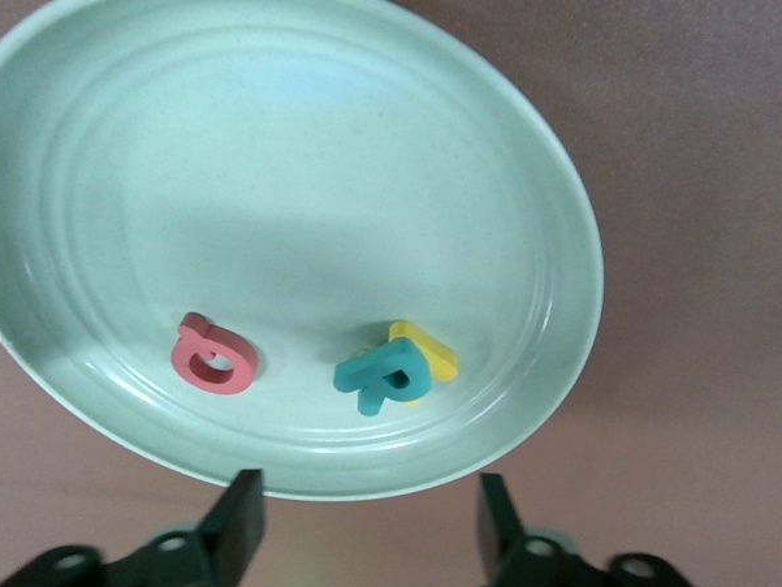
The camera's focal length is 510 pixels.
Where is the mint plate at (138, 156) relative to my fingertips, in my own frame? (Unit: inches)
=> Left: 2.7 inches, up: 4.4 inches, back: 0.1 inches.
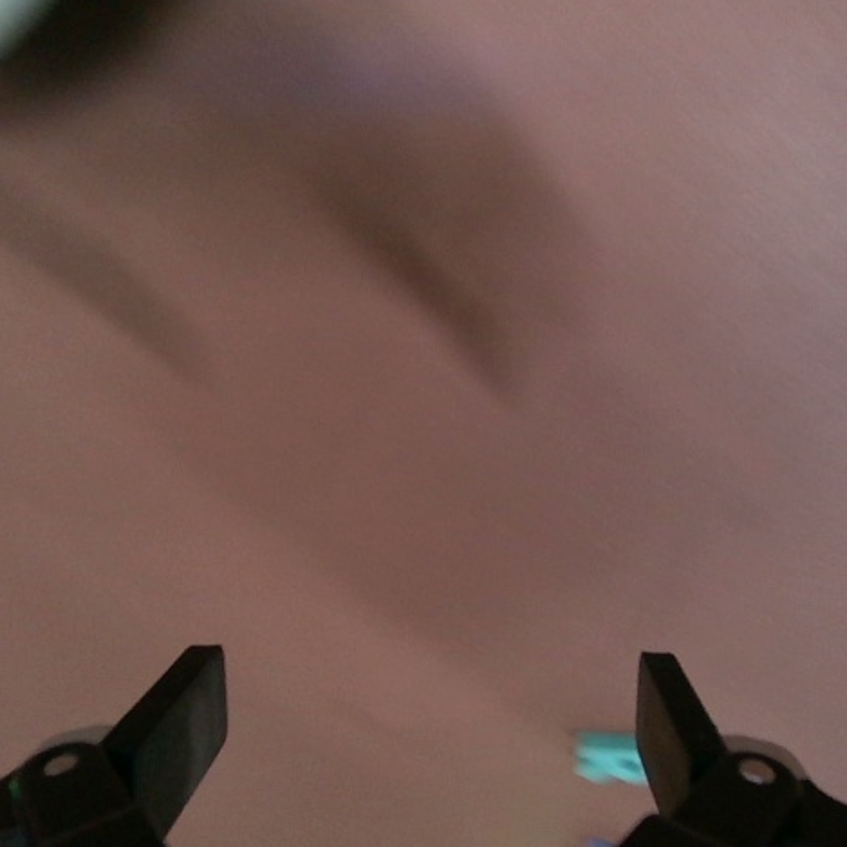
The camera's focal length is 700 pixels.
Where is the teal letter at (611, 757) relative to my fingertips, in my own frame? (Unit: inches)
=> Right: 2.8 inches, down: 4.1 inches, forward: 5.7 inches.
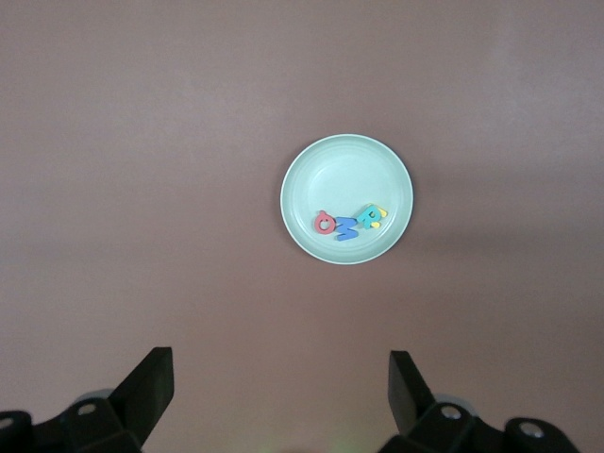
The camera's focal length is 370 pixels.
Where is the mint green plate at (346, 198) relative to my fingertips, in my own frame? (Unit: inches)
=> Right: 3.0 inches, up: 3.0 inches, forward: 16.5 inches.
